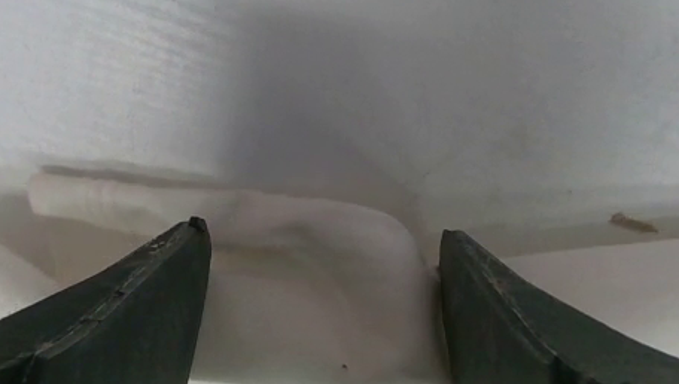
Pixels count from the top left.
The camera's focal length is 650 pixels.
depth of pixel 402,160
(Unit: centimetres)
About 15 centimetres.
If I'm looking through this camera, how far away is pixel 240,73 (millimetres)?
About 140 millimetres.
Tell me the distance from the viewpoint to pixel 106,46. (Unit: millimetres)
About 139 millimetres.
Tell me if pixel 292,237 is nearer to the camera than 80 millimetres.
No.
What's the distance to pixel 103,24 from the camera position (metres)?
About 0.14 metres.
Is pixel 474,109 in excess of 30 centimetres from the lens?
No.
